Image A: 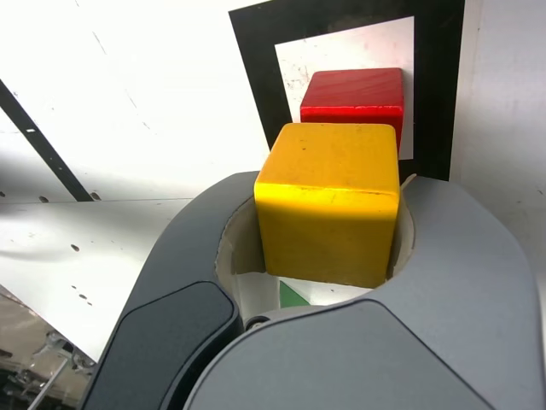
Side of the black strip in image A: left.
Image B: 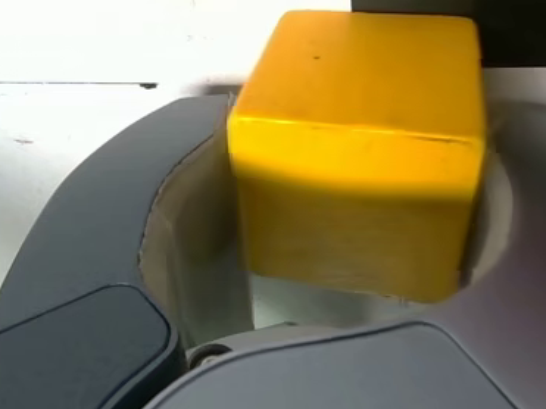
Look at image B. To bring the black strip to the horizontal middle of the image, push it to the left.
